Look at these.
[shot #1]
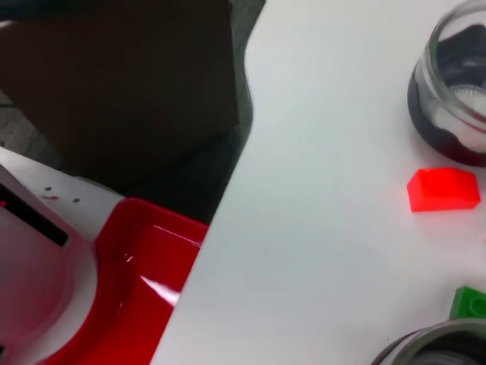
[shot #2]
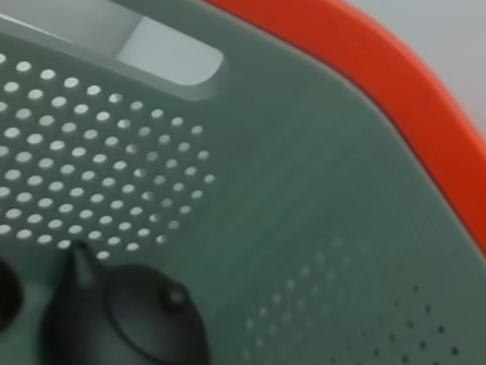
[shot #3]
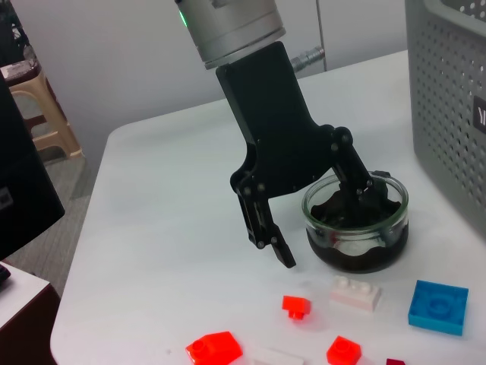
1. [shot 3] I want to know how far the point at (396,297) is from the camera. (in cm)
31.5 cm
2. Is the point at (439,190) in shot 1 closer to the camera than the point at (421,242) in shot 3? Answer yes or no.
yes
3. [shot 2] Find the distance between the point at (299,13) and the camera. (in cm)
35.3 cm
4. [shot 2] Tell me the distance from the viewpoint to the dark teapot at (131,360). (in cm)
35.9 cm
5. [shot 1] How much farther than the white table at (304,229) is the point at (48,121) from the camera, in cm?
51.1 cm
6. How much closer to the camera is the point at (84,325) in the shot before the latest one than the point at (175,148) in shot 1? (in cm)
63.3 cm
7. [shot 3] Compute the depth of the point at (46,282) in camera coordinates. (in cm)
73.7 cm
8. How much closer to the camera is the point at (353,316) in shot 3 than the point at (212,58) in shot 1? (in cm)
50.9 cm
